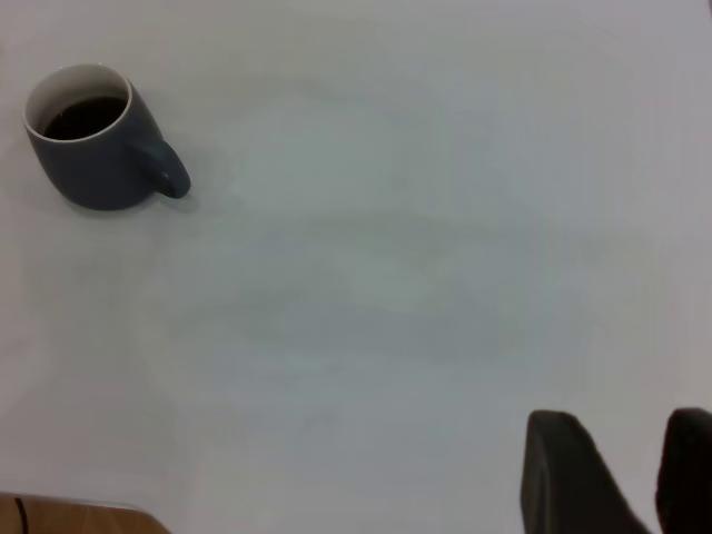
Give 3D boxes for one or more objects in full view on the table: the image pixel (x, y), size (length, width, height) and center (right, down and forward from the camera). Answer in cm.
- dark gray mug: [118, 166], [10.5, 7.5, 9.4], [-19.5, -9.9, 54.9] cm

